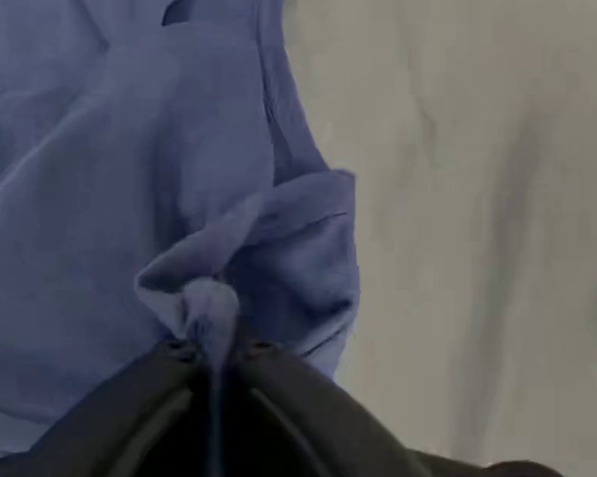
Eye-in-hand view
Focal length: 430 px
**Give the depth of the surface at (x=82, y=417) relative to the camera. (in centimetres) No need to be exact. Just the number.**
7

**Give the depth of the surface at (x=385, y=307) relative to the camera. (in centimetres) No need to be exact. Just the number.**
18

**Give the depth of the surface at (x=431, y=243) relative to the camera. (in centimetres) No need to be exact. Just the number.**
19

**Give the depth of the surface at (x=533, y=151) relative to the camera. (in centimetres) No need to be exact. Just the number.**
20

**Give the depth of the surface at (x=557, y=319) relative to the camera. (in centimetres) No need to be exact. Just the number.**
18

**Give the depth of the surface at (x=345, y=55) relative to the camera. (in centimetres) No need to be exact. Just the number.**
21

